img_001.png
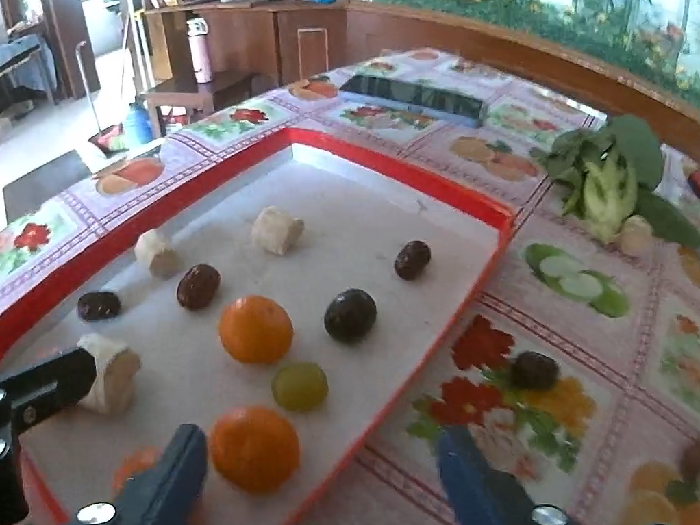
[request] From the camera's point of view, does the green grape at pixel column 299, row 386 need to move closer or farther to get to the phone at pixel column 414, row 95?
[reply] farther
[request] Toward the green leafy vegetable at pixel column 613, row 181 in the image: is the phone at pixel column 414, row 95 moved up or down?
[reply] down
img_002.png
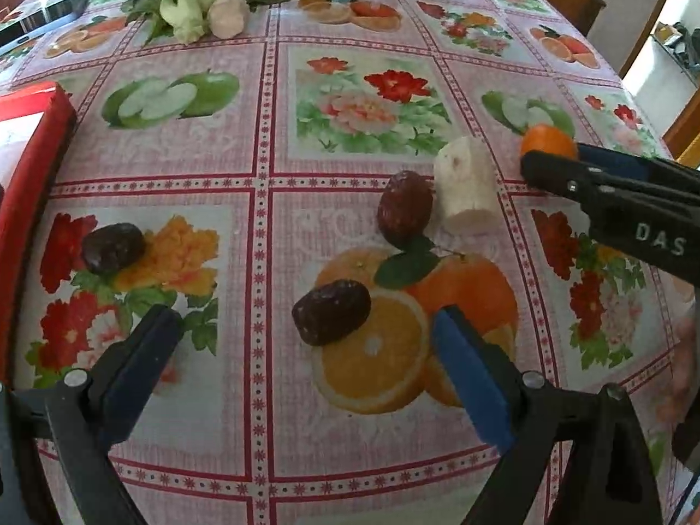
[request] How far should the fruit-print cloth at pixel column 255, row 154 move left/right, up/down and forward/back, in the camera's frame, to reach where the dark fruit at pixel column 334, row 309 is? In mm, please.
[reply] 32 to the right; 58 down; 48 back
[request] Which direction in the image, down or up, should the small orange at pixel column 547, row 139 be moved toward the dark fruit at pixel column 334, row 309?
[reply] down
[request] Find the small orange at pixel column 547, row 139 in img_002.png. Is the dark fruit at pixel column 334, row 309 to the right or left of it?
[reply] left
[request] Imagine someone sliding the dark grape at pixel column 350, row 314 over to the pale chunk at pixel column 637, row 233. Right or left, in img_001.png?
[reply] right
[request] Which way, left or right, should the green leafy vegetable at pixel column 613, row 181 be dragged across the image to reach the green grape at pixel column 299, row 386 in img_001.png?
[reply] left
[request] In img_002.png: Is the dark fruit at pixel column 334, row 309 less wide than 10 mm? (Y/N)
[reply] N
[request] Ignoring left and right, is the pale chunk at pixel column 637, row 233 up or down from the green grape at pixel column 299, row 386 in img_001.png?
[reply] up
